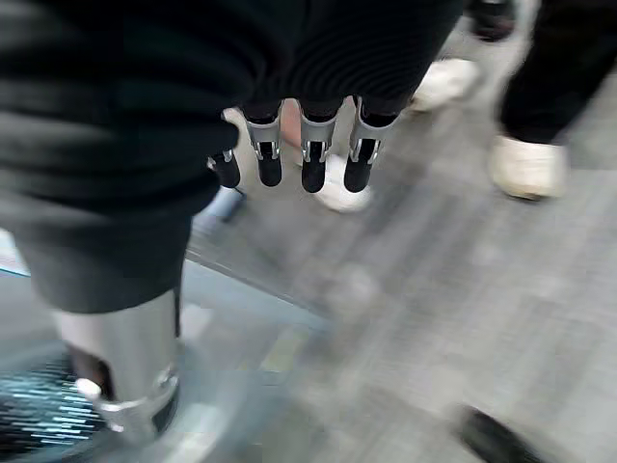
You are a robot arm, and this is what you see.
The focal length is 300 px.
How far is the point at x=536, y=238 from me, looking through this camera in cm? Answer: 58.7 centimeters
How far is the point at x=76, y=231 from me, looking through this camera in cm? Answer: 5.4 centimeters
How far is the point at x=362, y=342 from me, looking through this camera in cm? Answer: 64.1 centimeters
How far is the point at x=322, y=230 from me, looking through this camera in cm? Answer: 78.3 centimeters
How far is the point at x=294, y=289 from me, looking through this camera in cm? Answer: 75.5 centimeters
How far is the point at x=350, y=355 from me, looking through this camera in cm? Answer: 64.1 centimeters
